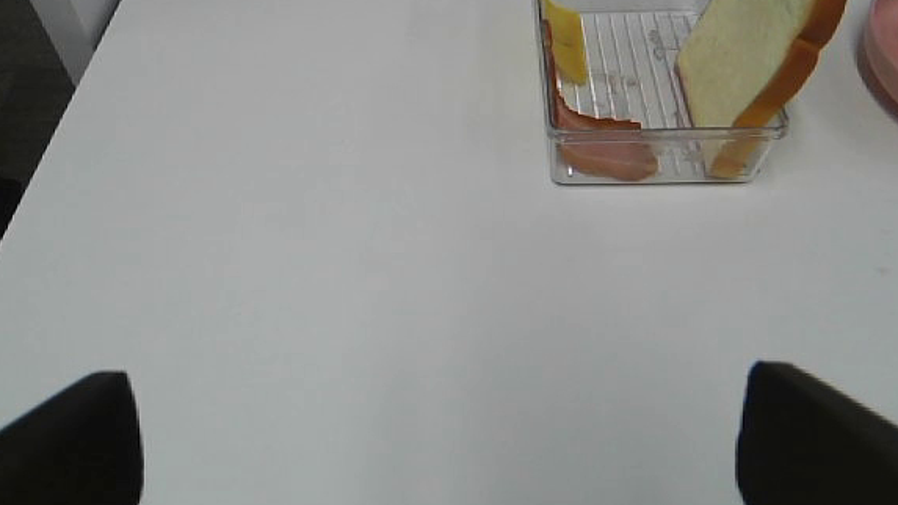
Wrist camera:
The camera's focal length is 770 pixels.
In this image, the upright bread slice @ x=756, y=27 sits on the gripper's right.
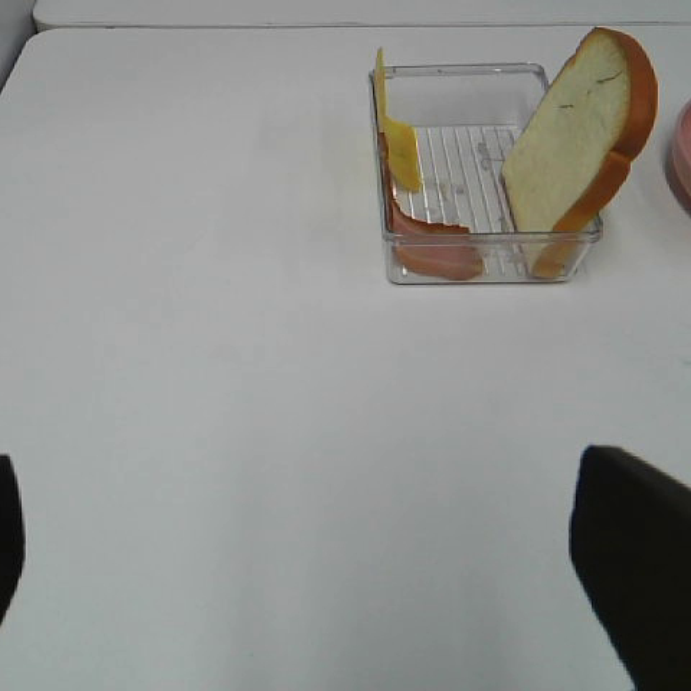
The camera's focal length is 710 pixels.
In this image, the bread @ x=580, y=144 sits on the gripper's right.
